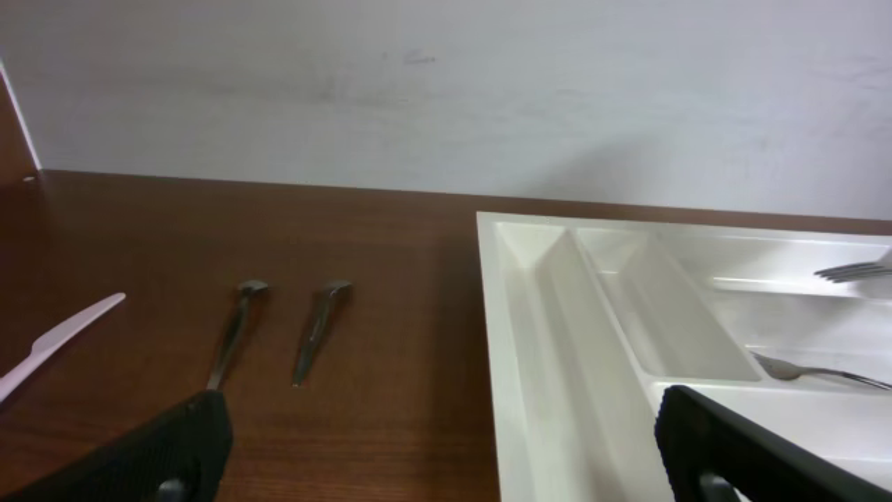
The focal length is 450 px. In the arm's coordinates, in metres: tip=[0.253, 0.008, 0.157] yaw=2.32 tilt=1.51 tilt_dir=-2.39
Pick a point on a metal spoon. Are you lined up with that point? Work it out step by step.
Metal spoon: at (782, 367)
Going straight down, the gripper lands: below the image
Offset right in the image: about 0.278 m
Offset up in the image: about 0.199 m
Image right, in the arm's axes = (cos(yaw), sin(yaw)) = (cos(2.32), sin(2.32)) = (-0.681, 0.732)
Image up, in the arm's axes = (-sin(yaw), cos(yaw)) = (-0.732, -0.681)
Move = offset right * image right + offset up * image up = 0.278 * (-0.681, 0.732) + 0.199 * (-0.732, -0.681) = (-0.335, 0.068) m
Goal = tip + move = (0.253, 0.008) + (-0.335, 0.068) = (-0.082, 0.076) m
Distance to move = sqrt((-0.335)^2 + 0.068^2) = 0.342 m
Lined up (within 0.02 m)? 0.342 >= 0.02, so no
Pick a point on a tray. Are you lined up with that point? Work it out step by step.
Tray: at (636, 306)
Going straight down, the gripper lands: below the image
Offset right in the image: about 0.190 m
Offset up in the image: about 0.282 m
Image right, in the arm's axes = (cos(yaw), sin(yaw)) = (cos(2.32), sin(2.32)) = (-0.681, 0.732)
Image up, in the arm's axes = (-sin(yaw), cos(yaw)) = (-0.732, -0.681)
Move = offset right * image right + offset up * image up = 0.190 * (-0.681, 0.732) + 0.282 * (-0.732, -0.681) = (-0.336, -0.053) m
Goal = tip + move = (0.253, 0.008) + (-0.336, -0.053) = (-0.083, -0.045) m
Distance to move = sqrt((-0.336)^2 + (-0.053)^2) = 0.340 m
Lined up (within 0.02 m)? 0.340 >= 0.02, so no
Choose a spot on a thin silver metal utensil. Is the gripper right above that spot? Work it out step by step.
Thin silver metal utensil: at (336, 287)
Going straight down, the gripper lands: below the image
Offset right in the image: about -0.093 m
Offset up in the image: about 0.279 m
Image right, in the arm's axes = (cos(yaw), sin(yaw)) = (cos(2.32), sin(2.32)) = (-0.681, 0.732)
Image up, in the arm's axes = (-sin(yaw), cos(yaw)) = (-0.732, -0.681)
Move = offset right * image right + offset up * image up = -0.093 * (-0.681, 0.732) + 0.279 * (-0.732, -0.681) = (-0.141, -0.258) m
Goal = tip + move = (0.253, 0.008) + (-0.141, -0.258) = (0.112, -0.250) m
Distance to move = sqrt((-0.141)^2 + (-0.258)^2) = 0.294 m
Lined up (within 0.02 m)? 0.294 >= 0.02, so no
